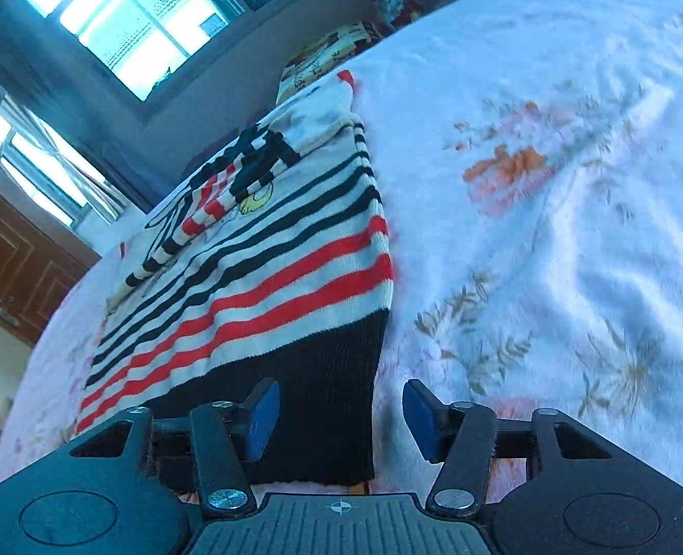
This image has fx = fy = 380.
Less than 11 cm from the camera: is that where the spot at 555,114 is?
No.
Please report the distance between the lens and the spot at 465,283. Answer in centimeters.
Roughly 21.3 cm.
The bed seen at 575,156 is it farther from camera than the spot at 66,193?
No.
Estimate the camera's range to the spot at 632,195. Answer in centimeters.
Roughly 17.4 cm.
Is it the case that the spot at 291,219 is closer to the camera than the spot at 572,387?
No.
distance from camera to the spot at 106,349, in centimeters?
Roughly 47.5 cm.
Checking: how far is the spot at 291,219 from the bed seen at 575,156, in centimeters?
Roughly 25.2 cm.
how far is it the spot at 465,283 to the spot at 66,193
Answer in centimeters.
Roughly 440.3 cm.
